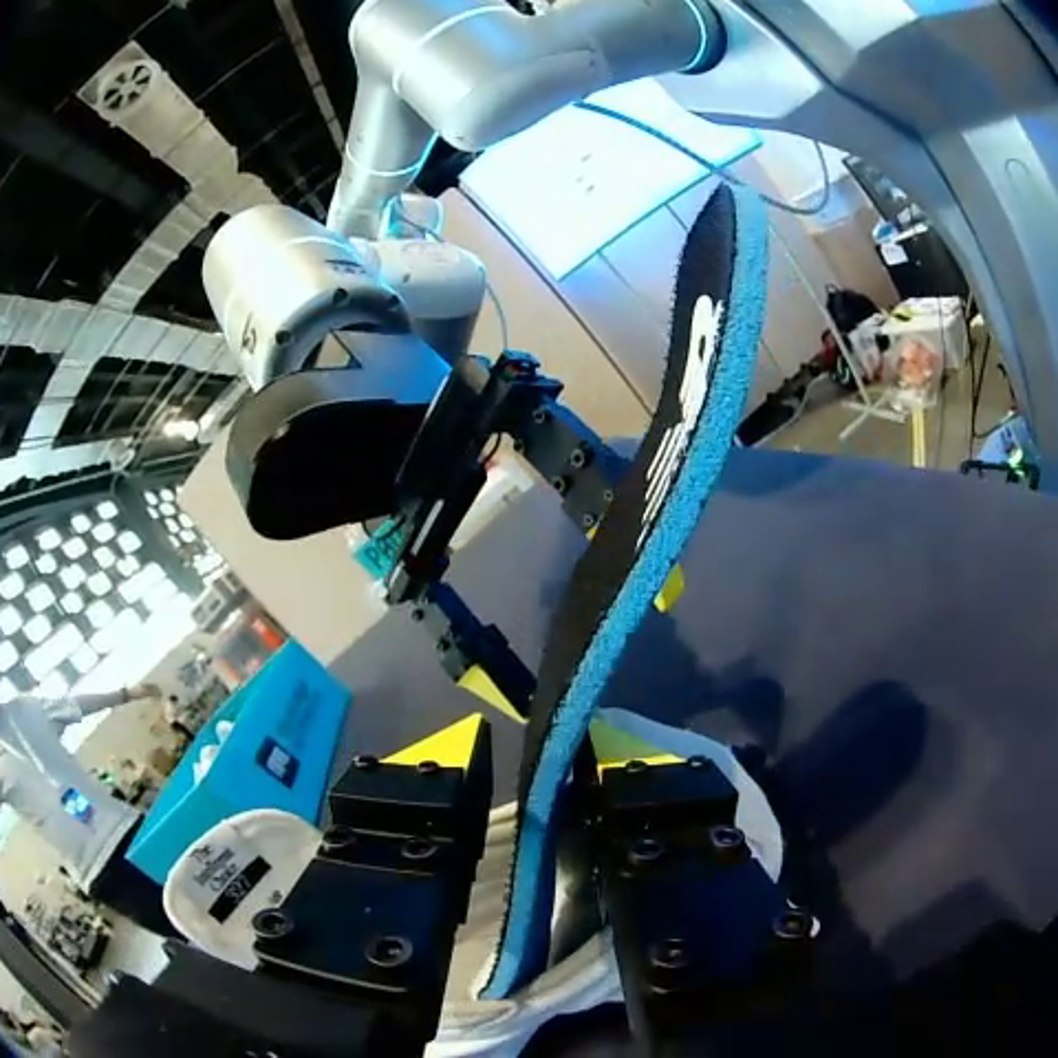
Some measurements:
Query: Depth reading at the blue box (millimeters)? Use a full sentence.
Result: In this image, the depth of the blue box is roughly 527 mm.
